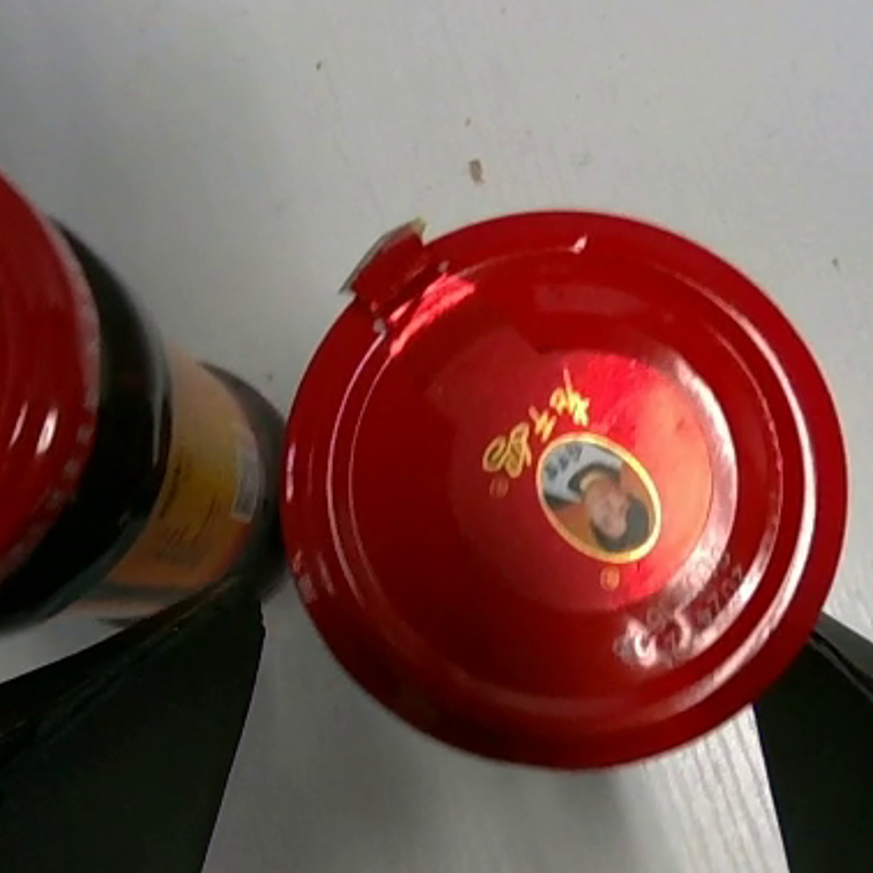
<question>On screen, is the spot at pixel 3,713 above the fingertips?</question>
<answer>no</answer>
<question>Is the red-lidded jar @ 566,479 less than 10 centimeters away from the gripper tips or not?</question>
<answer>yes</answer>
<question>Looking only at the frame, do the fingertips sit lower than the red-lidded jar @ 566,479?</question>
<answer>yes</answer>
